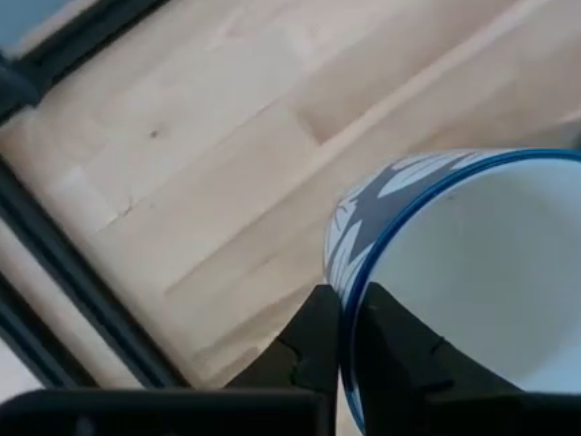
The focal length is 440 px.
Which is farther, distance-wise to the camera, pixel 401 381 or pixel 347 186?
pixel 347 186

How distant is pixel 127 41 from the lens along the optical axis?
31.3cm

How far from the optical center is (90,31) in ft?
0.98

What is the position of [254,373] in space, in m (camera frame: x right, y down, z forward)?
(-0.005, 0.022, 0.062)

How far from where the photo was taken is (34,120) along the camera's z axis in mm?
315

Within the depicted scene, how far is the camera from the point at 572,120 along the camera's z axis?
0.33 metres

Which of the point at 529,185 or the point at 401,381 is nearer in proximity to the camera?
the point at 401,381

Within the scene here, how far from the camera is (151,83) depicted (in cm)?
31.7

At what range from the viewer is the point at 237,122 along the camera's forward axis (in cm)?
32.3

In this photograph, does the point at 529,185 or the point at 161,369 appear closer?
the point at 529,185

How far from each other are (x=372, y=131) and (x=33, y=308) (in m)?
0.28

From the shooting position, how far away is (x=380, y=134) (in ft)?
1.08

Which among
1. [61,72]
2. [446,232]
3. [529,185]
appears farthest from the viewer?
[61,72]

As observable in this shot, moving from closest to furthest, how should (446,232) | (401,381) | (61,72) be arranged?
1. (401,381)
2. (446,232)
3. (61,72)

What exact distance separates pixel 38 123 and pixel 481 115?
32.7cm

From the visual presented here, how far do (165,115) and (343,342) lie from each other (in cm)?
27.1

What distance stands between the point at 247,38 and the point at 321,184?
0.12 metres

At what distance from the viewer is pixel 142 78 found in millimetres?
316

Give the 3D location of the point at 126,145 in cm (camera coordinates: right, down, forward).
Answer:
(-11.9, -5.3, 32.0)

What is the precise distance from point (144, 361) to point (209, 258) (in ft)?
0.29

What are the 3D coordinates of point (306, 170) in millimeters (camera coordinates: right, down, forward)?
(12, -35, 329)

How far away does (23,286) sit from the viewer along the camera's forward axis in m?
0.32
